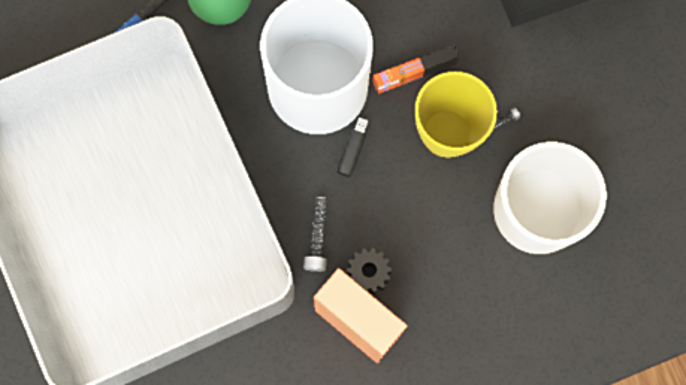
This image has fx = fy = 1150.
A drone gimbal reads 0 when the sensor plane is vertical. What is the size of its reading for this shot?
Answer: 78 degrees.
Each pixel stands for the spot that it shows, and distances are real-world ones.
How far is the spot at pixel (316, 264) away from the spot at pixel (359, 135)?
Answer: 0.121 m.
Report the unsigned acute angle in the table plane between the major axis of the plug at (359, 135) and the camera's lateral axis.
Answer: 70 degrees.
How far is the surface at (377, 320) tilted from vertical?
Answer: 90 degrees.
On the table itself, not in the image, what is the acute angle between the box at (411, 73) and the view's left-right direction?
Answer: 22 degrees.
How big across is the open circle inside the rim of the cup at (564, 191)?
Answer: 0.077 m.
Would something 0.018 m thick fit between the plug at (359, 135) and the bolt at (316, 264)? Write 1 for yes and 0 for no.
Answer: 1
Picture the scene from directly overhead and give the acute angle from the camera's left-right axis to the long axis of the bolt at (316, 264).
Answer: 85 degrees.
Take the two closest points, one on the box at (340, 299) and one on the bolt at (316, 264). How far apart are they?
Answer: 0.016 m.
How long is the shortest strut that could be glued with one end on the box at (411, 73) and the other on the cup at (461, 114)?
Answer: 0.031 m.
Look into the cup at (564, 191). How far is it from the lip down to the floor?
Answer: 0.065 m.
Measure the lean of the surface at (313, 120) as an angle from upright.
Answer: 0 degrees.
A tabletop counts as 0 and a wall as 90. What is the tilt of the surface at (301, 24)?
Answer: 90 degrees.
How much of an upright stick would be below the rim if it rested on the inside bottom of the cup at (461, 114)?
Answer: 0.070 m.
